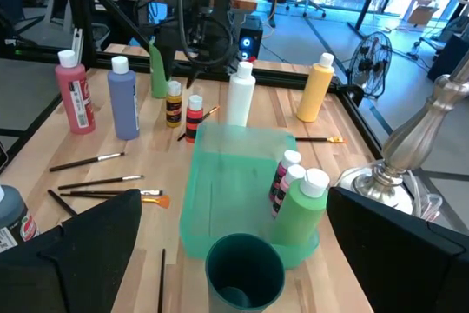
Between the purple bottle at (121, 75) and the dark green cup, the greater distance from the camera belongs to the purple bottle.
As the crow flies, the purple bottle at (121, 75) to the translucent green tray at (238, 151) is 27cm.
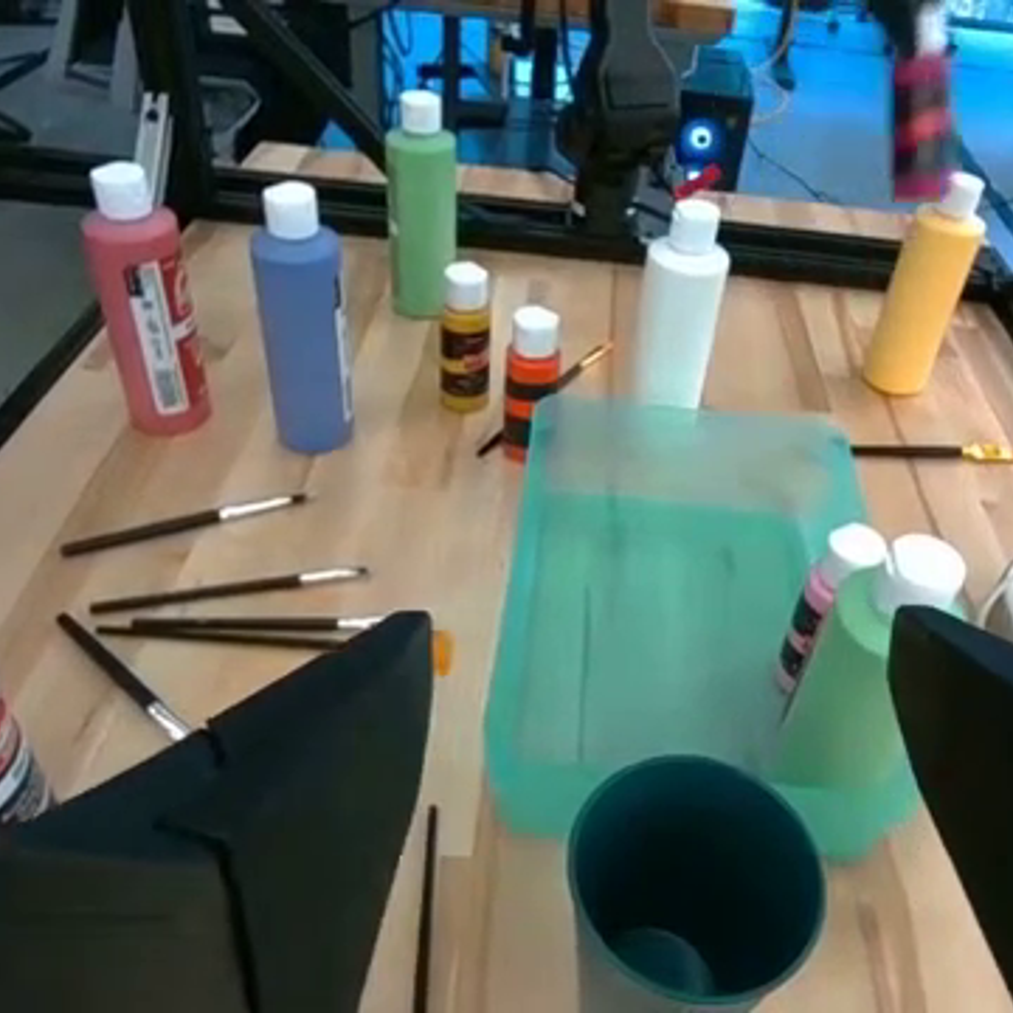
Between the small paint bottle at (530, 384) and the pink paint bottle at (856, 544), the greater distance from the camera belongs to the small paint bottle.
As the crow flies, the pink paint bottle at (856, 544) to the purple bottle at (294, 243) is 33cm.
